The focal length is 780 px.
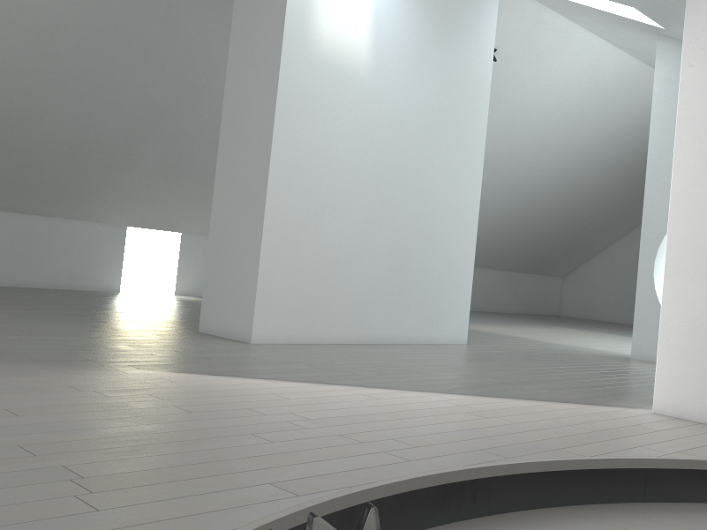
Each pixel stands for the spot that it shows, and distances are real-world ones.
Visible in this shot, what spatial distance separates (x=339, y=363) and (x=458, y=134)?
3.16 m

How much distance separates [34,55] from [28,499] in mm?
6705

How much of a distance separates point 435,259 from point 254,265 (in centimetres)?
207

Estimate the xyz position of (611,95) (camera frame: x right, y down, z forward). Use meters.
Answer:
(4.03, -2.65, 12.07)

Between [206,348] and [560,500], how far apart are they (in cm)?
297

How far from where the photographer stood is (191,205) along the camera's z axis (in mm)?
10757

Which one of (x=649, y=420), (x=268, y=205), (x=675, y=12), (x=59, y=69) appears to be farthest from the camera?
(x=59, y=69)

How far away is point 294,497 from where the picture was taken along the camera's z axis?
2.15 m

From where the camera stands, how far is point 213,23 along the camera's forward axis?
806 centimetres

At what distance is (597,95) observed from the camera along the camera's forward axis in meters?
11.9

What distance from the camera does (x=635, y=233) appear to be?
686 inches

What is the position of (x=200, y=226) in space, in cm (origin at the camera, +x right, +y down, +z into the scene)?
(-220, -56, 1131)

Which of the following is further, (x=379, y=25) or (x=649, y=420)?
(x=379, y=25)

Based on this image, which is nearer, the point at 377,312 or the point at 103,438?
the point at 103,438

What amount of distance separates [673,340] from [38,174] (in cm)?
744

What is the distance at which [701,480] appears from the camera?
10.4 feet

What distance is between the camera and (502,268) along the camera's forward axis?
1679 centimetres

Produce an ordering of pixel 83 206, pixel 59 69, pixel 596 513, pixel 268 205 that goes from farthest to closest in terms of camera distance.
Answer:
pixel 83 206
pixel 59 69
pixel 268 205
pixel 596 513

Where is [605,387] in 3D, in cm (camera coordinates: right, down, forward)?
(171, 83, 530)

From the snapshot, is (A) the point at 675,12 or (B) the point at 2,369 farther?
(A) the point at 675,12

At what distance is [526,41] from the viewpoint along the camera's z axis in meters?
10.1

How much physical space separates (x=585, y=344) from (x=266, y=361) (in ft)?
18.4

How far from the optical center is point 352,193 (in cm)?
652
